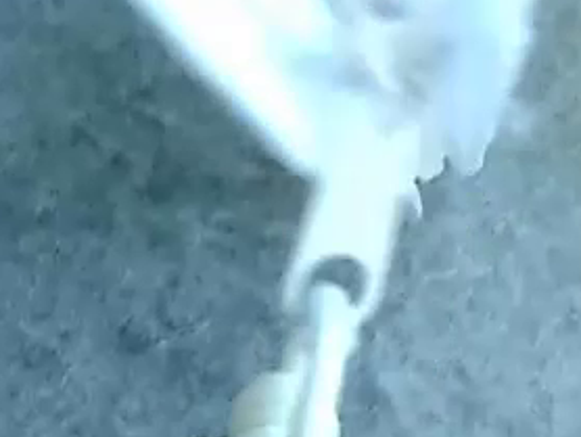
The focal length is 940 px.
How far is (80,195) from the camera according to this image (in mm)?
241

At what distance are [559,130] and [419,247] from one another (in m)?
0.060

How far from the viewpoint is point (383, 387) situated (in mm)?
238

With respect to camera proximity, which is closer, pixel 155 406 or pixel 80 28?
pixel 155 406

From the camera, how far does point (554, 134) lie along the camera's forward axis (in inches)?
10.87

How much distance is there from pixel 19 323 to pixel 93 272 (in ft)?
0.069

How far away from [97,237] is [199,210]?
2.7 centimetres

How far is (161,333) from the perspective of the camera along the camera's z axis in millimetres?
232

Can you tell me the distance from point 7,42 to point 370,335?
12.1 cm

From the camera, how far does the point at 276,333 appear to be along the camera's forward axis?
0.781ft

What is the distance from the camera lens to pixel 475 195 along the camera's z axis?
0.863 ft

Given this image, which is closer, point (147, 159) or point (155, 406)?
point (155, 406)

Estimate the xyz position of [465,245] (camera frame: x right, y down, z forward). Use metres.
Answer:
(0.048, 0.007, 0.257)

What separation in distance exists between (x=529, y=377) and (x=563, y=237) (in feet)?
0.141

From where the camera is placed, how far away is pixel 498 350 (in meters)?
0.248

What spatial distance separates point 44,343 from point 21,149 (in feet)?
0.167

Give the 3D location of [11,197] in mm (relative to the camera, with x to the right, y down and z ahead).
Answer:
(-69, -5, 237)

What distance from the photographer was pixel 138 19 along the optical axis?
0.859 ft

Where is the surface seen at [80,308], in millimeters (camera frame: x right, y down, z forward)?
(-51, 22, 231)

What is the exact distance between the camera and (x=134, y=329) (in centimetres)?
23.1
